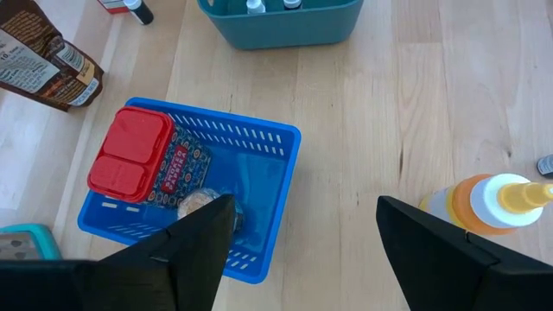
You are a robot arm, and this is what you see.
If the photo were rotated a quarter turn counterclockwise, would the red-lidded container at (130, 159) end up nearer the top or bottom? Answer: bottom
If this photo were flipped top-to-bottom, on which side would the red-lidded box at (150, 164) appear, left or right? Answer: left
Would panning the wrist camera slightly right bring the red-lidded box at (150, 164) nearer the image centre? Answer: no
